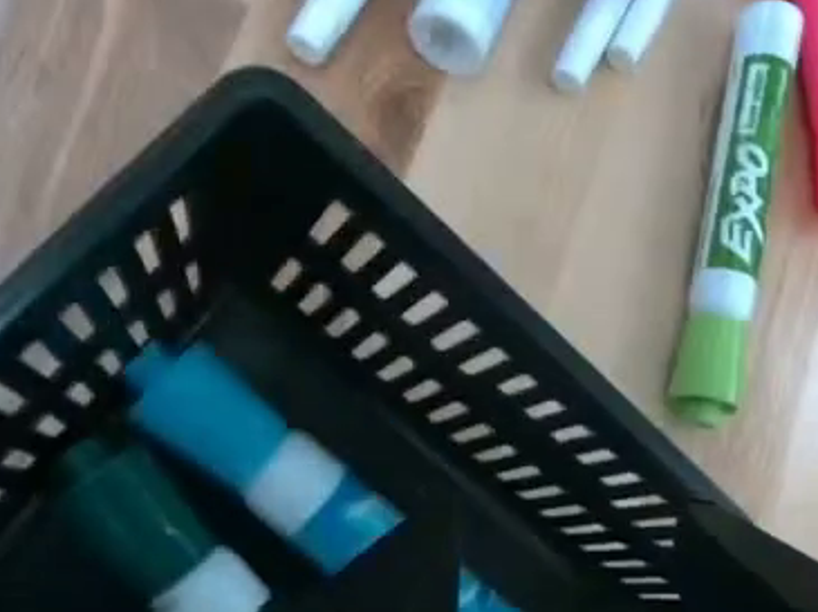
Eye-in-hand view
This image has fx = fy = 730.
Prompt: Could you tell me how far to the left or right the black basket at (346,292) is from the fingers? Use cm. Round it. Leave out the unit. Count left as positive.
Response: 4

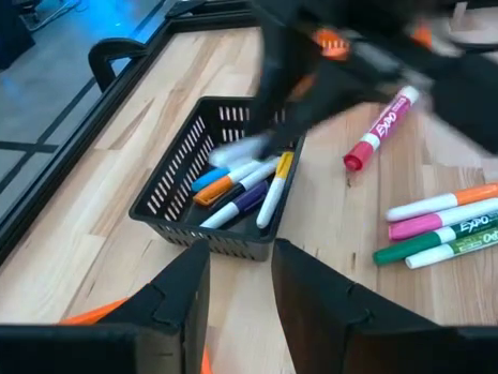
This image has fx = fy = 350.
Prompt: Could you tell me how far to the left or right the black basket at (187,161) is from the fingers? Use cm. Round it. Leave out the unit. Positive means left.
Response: 3

